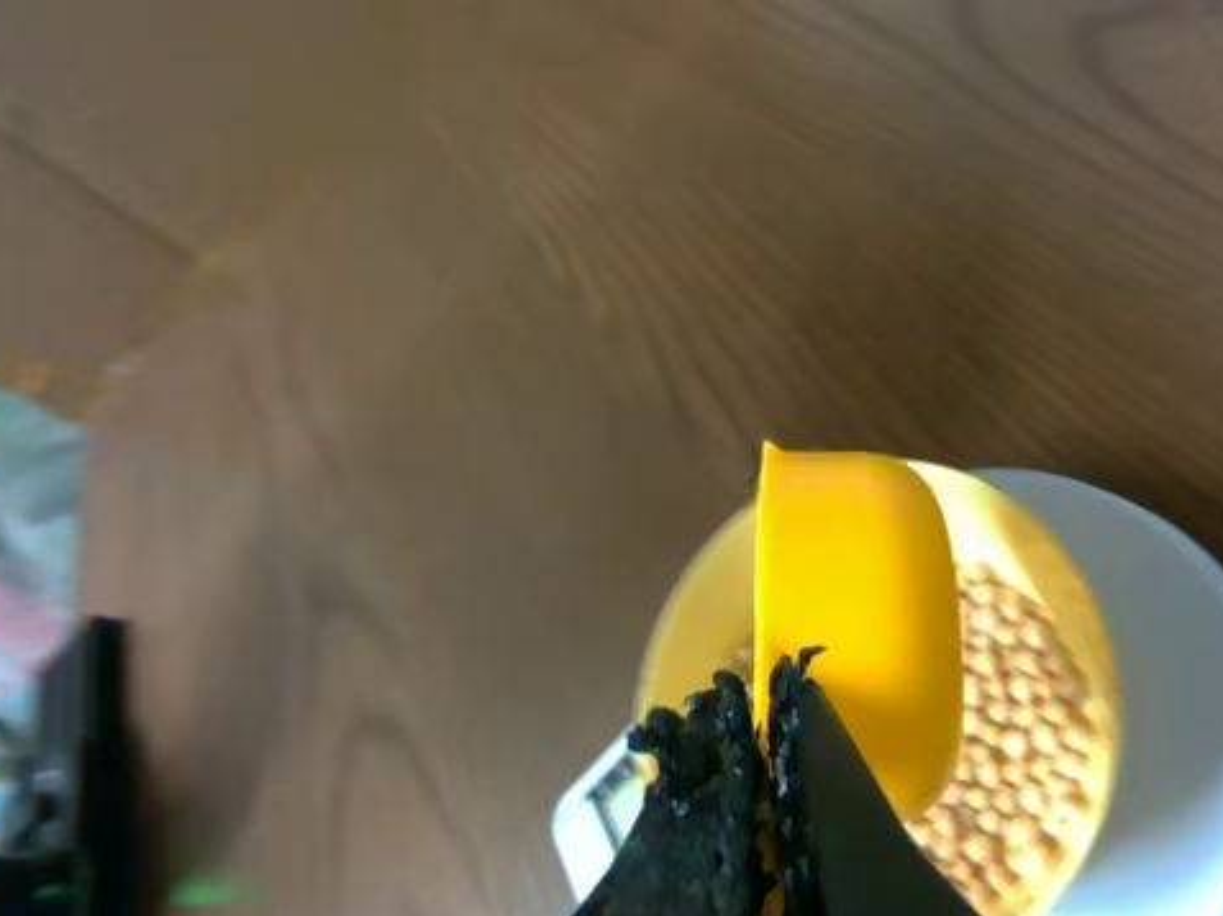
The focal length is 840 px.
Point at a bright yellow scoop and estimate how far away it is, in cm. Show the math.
Position in the image: (855, 563)
Edges: (755, 631), (957, 631)
Apparent size = 957 − 755 = 202 px
Physical size ≈ 3.0 cm
Depth = focal length × physical size ÷ apparent size = 840 × 3.0 ÷ 202 = 12.5 cm
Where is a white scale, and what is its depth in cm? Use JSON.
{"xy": [1201, 837], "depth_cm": 18.6}
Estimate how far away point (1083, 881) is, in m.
0.193
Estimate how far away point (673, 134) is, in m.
0.493
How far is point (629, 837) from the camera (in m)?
0.069
